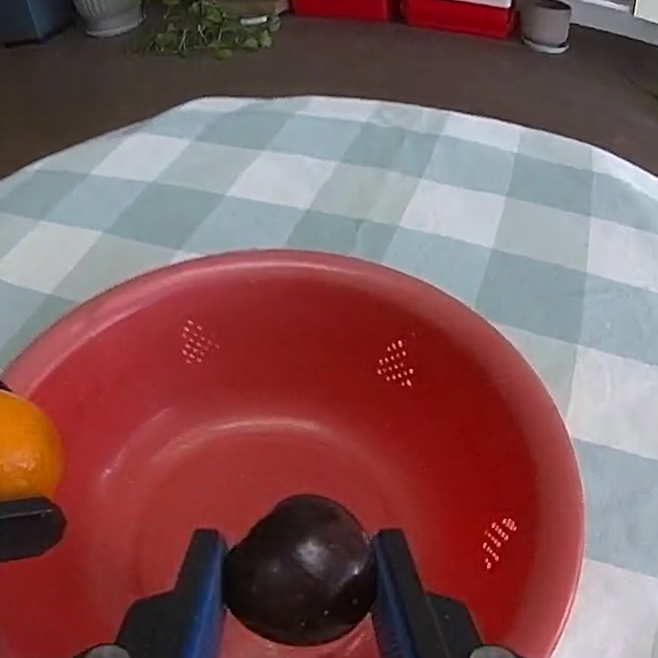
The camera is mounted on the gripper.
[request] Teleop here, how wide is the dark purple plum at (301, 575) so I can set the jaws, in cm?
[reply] ~2.9 centimeters.
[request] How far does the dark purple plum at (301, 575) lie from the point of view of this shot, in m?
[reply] ~0.104 meters.
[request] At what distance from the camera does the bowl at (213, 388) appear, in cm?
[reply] ~24.3 centimeters.
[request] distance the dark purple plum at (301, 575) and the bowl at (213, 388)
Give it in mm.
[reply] ~147 millimeters.
